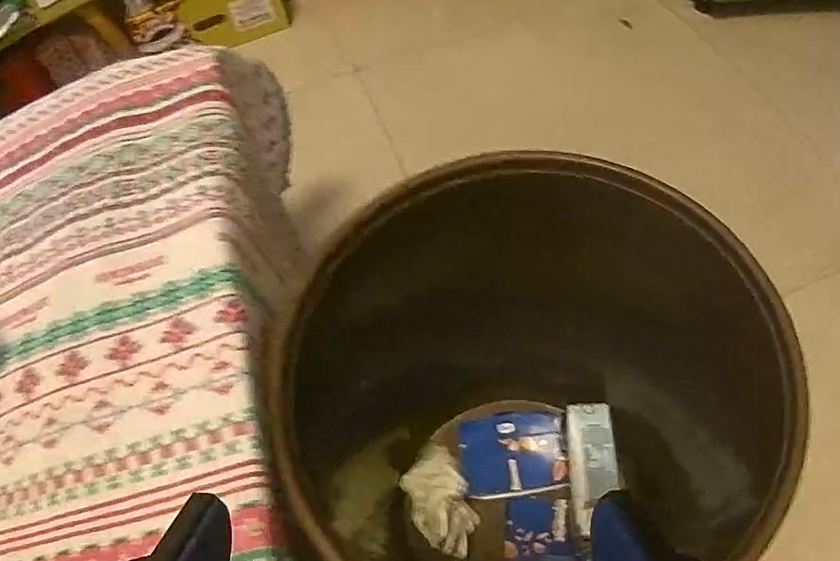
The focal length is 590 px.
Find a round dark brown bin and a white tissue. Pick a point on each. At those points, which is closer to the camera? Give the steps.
Round dark brown bin: at (548, 277), depth ~ 37.9 cm
White tissue: at (443, 513), depth ~ 46.6 cm
Depths: 37.9 < 46.6
Closer to the camera: round dark brown bin
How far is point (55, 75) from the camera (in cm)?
95.0
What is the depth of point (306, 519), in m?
0.221
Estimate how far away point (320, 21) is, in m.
0.929
